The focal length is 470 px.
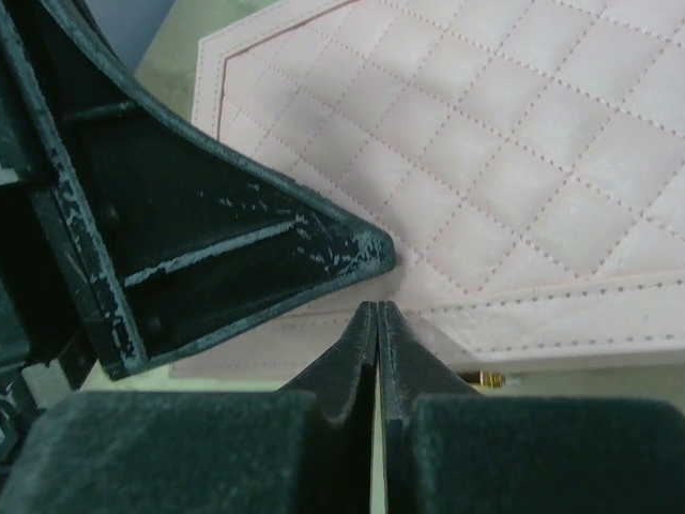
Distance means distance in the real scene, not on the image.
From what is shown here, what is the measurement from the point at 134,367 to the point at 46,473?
0.09 meters

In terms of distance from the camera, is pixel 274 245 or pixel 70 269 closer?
pixel 70 269

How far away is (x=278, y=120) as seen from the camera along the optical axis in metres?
0.20

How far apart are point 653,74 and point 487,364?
0.10 metres

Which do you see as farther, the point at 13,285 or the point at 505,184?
the point at 505,184

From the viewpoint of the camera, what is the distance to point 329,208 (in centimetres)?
13.9

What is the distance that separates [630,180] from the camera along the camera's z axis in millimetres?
123

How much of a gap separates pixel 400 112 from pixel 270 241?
72 millimetres

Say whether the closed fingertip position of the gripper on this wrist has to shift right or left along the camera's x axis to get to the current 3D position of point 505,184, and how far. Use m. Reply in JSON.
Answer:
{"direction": "right", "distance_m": 0.040}

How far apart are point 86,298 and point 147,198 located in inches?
1.13

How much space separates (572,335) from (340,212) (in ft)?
0.24

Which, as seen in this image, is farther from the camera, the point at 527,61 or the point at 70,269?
the point at 527,61

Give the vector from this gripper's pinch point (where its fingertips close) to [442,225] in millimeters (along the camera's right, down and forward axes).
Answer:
(21, -28, 2)

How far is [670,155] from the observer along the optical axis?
4.70 inches

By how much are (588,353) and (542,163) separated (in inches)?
2.29

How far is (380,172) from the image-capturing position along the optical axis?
168 millimetres

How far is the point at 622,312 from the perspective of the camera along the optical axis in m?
0.12

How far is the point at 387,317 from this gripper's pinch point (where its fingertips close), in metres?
0.02

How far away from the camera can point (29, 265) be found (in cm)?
10.6

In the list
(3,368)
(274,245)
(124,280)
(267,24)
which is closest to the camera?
(3,368)

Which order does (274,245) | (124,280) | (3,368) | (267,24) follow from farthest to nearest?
(267,24) > (274,245) > (124,280) > (3,368)

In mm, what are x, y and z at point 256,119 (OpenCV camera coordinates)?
(-37, -60, 209)

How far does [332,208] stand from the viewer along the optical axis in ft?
0.46

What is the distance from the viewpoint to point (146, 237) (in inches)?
4.92

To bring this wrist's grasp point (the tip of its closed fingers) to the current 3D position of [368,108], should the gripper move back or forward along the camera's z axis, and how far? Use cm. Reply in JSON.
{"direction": "forward", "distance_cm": 2.9}

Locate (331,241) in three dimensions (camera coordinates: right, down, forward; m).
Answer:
(-0.003, -0.005, 0.141)

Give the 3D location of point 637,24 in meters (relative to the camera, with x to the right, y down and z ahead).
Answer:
(0.089, -0.070, 0.132)
